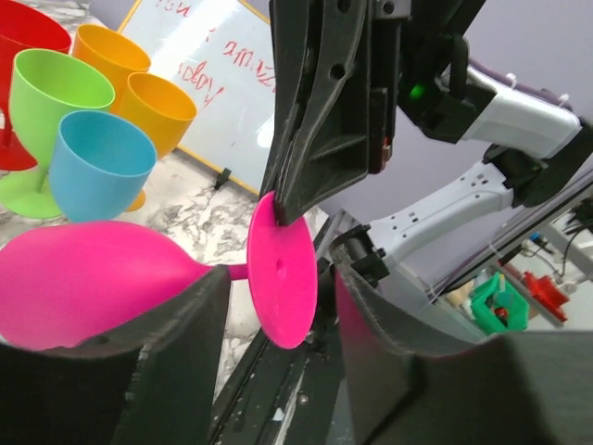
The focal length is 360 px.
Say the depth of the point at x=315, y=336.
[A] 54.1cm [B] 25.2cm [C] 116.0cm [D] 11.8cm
[A]
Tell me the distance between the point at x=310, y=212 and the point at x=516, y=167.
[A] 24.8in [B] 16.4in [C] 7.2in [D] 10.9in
[B]
